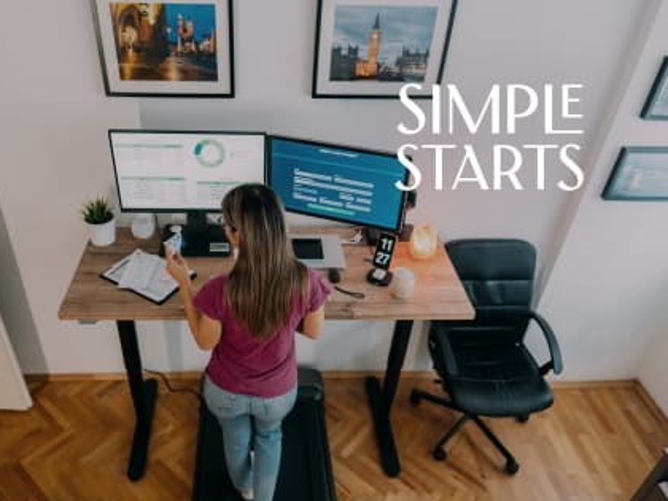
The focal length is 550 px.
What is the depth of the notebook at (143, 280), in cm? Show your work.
Opposite edges: (114, 264), (177, 291)
Physical span: about 26.6 cm
Span in the image = sqrt((177 - 114)^2 + (291 - 264)^2) = 69 px
Distance from the camera = focal length * physical span / span in the image = 550 * 26.6 / 69 = 212.0 cm
